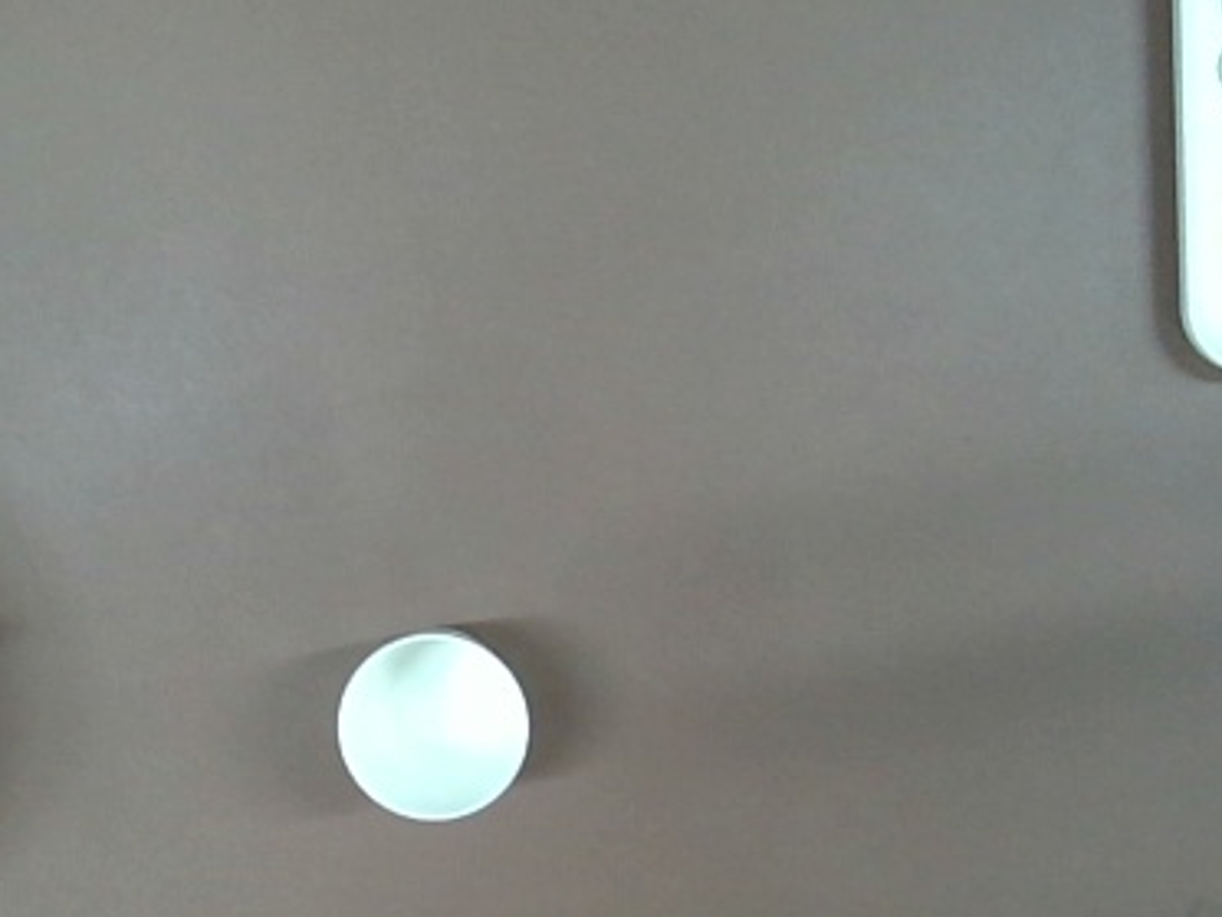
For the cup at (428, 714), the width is 7.6 centimeters.
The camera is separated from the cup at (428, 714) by 52.7 centimeters.
